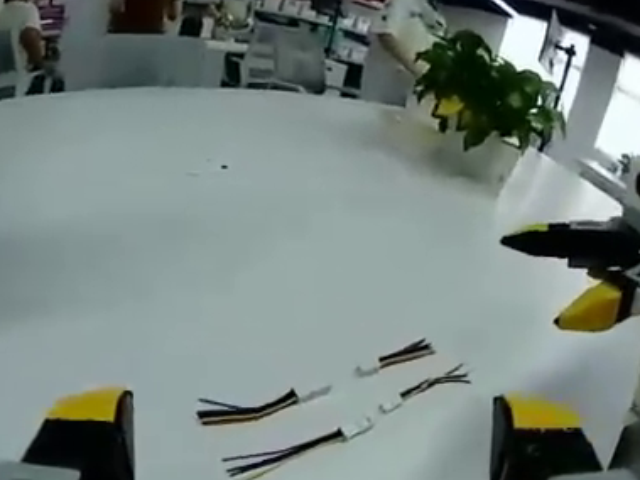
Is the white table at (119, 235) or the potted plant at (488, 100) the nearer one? The white table.
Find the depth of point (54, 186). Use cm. Roughly 36.4 centimetres.
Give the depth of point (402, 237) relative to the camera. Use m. Roughly 0.458 metres.
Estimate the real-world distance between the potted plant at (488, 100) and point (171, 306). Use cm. Roughly 71.4 centimetres.
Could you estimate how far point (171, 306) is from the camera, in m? Roughly 0.269 metres.
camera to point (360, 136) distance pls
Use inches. Roughly 33.1 inches.
